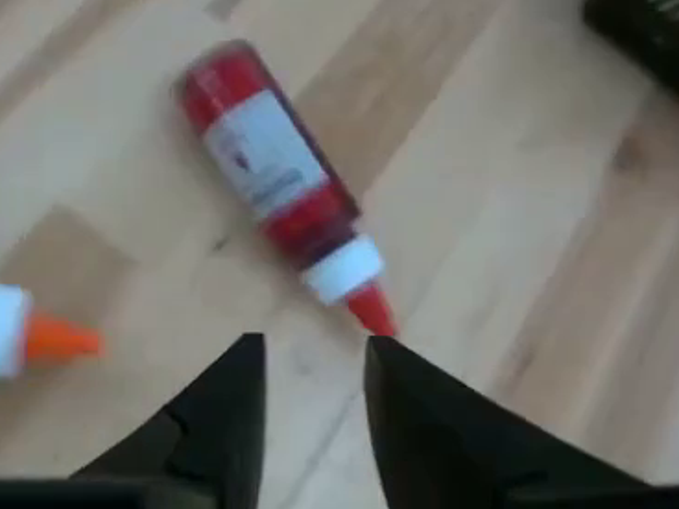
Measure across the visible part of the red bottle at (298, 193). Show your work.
Actual size ~ 3.1 cm
Edges: (259, 220), (333, 171)
Size in pixels = sqrt((333 - 259)**2 + (220 - 171)**2) = 89 px
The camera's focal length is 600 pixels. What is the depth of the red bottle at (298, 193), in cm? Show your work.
Distance = focal length * actual size / size in pixels = 600 * 3.1 / 89 = 20.9 cm
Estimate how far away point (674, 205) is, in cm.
29.5
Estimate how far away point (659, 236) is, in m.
0.288
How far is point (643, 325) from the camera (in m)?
0.273
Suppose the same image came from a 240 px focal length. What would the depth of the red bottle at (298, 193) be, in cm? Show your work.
Distance = focal length * actual size / size in pixels = 240 * 3.1 / 89 = 8.4 cm
